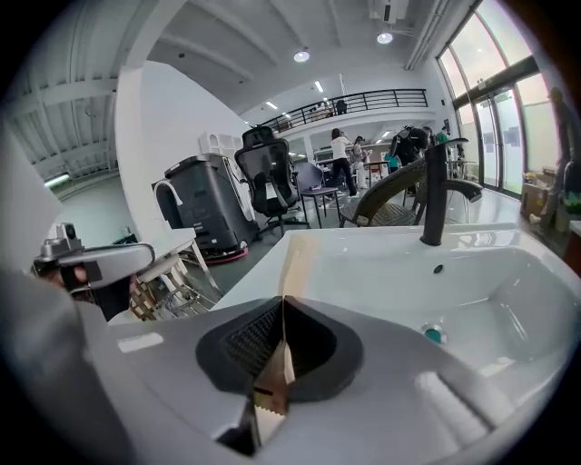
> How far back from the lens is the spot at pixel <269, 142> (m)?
I'd say 1.080m.
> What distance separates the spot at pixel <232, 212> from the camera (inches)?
About 50.0in.
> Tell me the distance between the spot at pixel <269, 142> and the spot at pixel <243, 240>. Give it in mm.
roughly 956mm
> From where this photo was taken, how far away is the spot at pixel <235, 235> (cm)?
It's 124.2cm away.
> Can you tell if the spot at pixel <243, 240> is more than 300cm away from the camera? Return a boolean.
False
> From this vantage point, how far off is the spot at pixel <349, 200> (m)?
2.599m from the camera.
